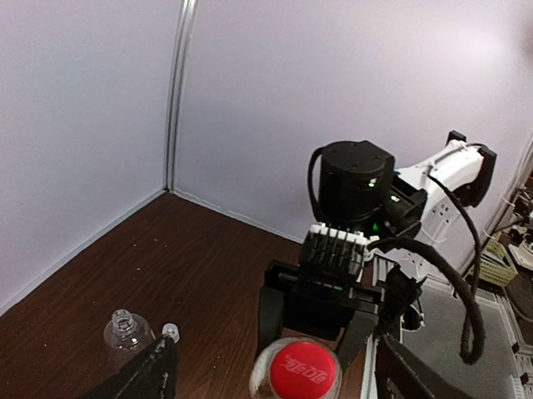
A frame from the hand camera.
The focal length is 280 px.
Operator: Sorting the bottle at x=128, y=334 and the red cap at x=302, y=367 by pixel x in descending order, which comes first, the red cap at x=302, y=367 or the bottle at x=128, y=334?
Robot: the red cap
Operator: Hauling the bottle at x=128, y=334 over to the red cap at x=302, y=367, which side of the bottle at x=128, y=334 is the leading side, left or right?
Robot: right
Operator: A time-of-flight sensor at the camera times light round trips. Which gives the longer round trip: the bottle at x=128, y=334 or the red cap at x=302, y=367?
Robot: the bottle
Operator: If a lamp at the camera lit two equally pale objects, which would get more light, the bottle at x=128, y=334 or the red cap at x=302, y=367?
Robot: the red cap
